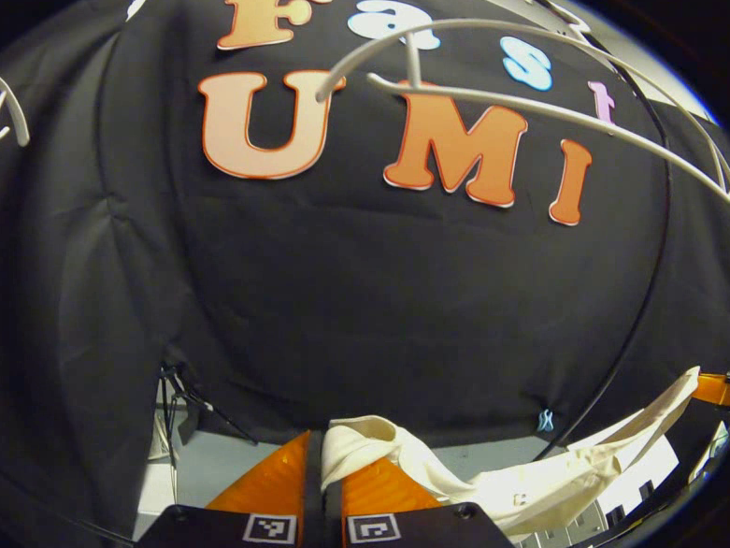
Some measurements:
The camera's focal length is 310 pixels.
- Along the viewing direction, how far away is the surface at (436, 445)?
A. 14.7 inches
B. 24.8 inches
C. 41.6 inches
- C
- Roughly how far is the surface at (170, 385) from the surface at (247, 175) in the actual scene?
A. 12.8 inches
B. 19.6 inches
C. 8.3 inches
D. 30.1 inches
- D
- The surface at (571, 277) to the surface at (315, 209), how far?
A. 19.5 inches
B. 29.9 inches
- B
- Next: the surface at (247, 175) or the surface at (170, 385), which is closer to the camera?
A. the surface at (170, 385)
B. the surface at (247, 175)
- B
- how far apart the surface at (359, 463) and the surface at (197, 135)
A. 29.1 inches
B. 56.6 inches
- A
